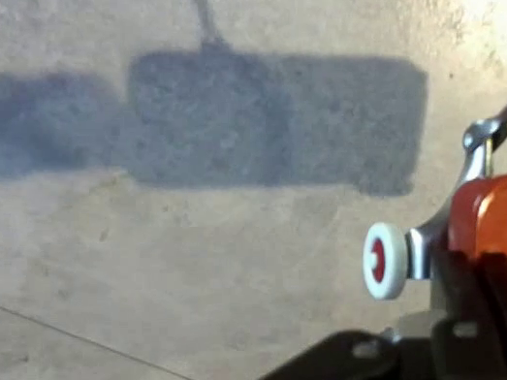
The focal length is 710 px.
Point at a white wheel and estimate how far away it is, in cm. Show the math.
Position in the image: (387, 259)
Edges: (385, 223), (385, 300)
Size in the image = 300 - 223 = 77 px
Physical size ~ 2.2 cm
Distance from the camera = focal length * physical size / size in the image = 710 * 2.2 / 77 = 20.3 cm
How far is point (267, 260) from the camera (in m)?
0.30
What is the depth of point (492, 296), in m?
0.15
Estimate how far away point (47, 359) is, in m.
0.29
